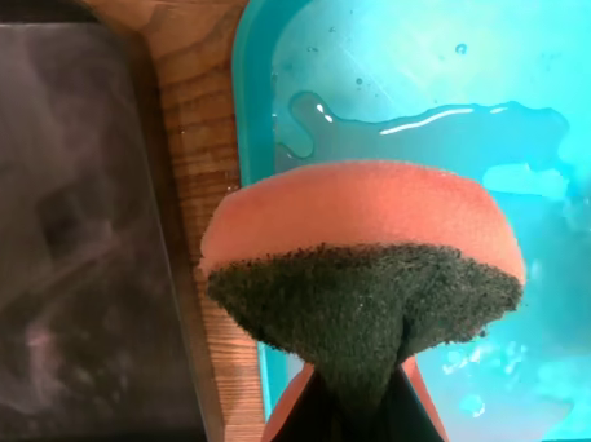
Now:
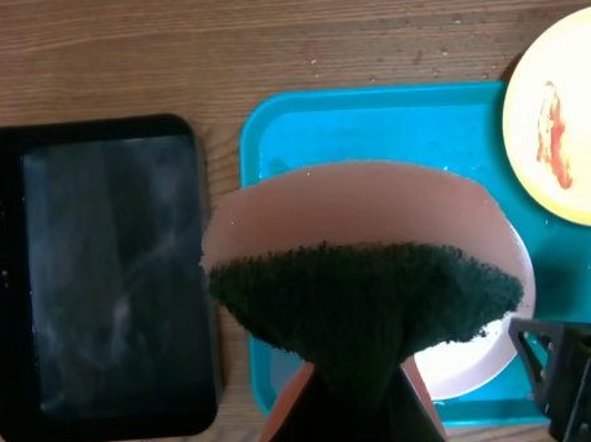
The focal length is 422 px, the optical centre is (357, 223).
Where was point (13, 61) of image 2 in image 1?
out of view
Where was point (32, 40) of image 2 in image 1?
out of view
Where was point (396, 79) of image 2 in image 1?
out of view
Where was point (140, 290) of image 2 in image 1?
[65, 311]
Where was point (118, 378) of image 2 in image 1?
[57, 422]
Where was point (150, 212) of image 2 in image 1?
[56, 184]
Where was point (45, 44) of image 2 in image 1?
out of view
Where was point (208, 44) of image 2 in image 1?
out of view
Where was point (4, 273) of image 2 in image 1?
out of view
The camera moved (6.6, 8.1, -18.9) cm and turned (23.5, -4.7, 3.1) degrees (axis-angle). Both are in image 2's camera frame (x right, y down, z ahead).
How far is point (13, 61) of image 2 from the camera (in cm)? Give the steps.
Same point in image 1: out of view, so can't triangulate
Depth ≈ 39.0 cm
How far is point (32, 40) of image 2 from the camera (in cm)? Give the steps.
Same point in image 1: out of view, so can't triangulate
Depth ≈ 39.0 cm
